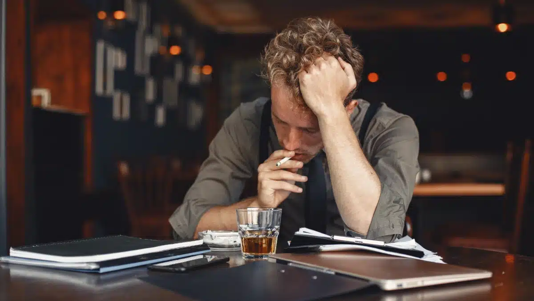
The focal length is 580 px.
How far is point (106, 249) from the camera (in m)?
1.06
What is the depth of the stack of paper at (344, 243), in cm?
110.2
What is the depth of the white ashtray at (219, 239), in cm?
126.5
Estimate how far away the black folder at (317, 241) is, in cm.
110.0
